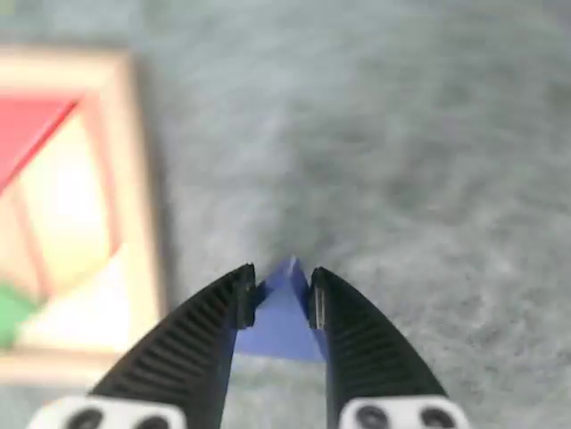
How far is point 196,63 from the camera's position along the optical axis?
0.110 m

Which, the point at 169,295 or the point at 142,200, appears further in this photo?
the point at 169,295

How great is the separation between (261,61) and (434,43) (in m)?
0.045

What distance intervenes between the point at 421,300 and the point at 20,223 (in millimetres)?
138

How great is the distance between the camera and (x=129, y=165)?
0.385 ft

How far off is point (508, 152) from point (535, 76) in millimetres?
21

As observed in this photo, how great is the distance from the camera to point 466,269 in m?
0.138

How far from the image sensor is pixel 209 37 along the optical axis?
10.7cm

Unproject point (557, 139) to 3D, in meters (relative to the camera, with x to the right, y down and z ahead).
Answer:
(0.078, -0.020, 0.115)

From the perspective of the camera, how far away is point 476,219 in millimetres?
129

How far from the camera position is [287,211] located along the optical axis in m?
0.131

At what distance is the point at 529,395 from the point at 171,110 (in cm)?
17.6

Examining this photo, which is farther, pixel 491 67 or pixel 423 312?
pixel 423 312

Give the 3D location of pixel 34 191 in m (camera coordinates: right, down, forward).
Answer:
(-0.076, -0.006, 0.125)

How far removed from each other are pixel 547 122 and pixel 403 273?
0.062 m

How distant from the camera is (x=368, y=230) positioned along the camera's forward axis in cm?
13.3

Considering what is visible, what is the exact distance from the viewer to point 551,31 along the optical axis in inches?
4.03

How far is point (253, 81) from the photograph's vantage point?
112 millimetres

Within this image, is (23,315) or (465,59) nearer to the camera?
(465,59)

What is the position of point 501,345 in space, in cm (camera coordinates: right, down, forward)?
(8.3, 5.1, 15.3)

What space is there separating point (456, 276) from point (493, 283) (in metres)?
0.013
